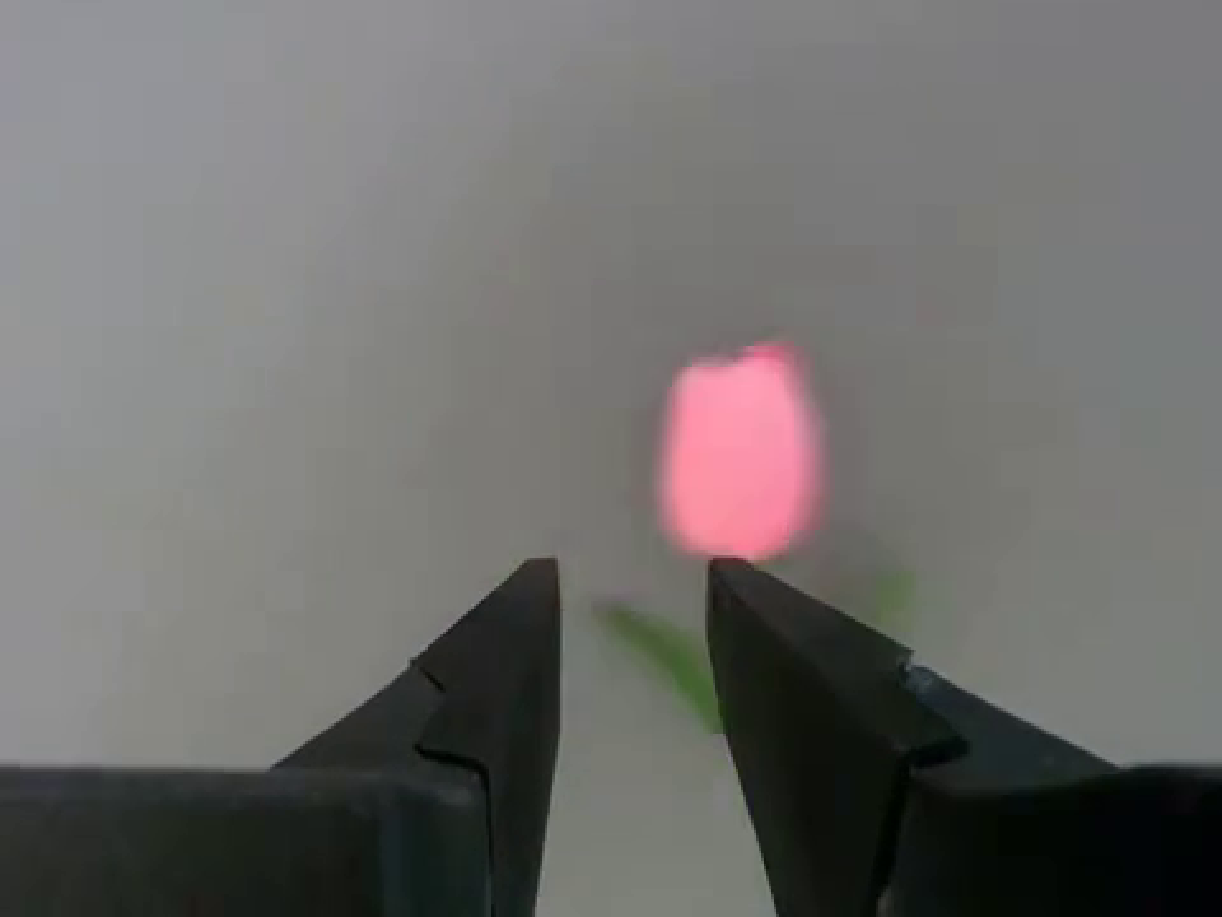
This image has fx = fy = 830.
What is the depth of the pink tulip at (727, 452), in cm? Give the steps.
Physical size ≈ 3.7 cm
Opposite edges: (663, 452), (823, 452)
Size in pixels = 823 - 663 = 160 px
Distance from the camera = focal length * physical size / size in pixels = 830 * 3.7 / 160 = 19.2 cm
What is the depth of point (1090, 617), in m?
0.204
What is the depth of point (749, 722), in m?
0.090
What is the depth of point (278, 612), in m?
0.204
